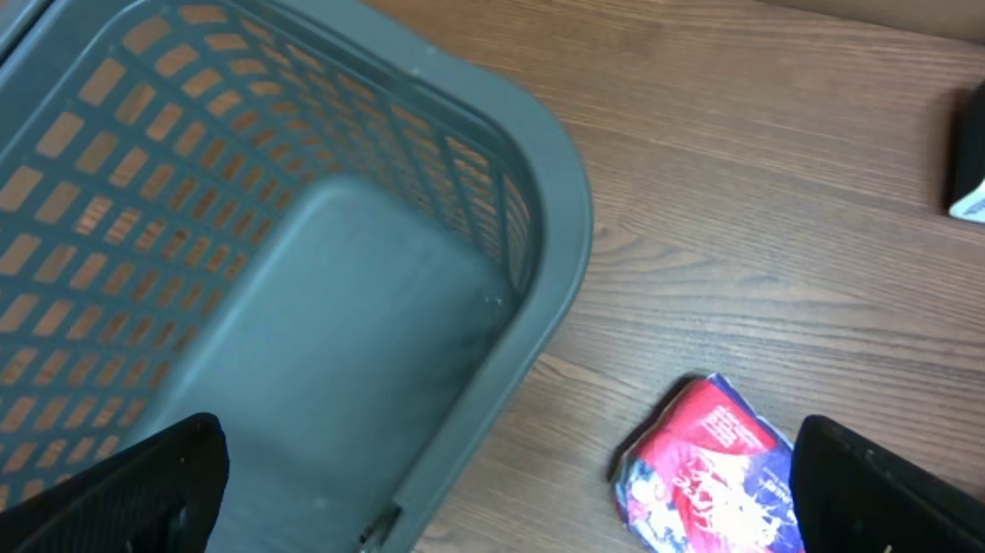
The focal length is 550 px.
After a 70 cm push forward along its pointing axis, is the end effector still shy of the grey basket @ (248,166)? No.
Tell me the sideways distance I'd have to cover to line up with the grey basket. Reply in plain English. 19.4 cm left, roughly.
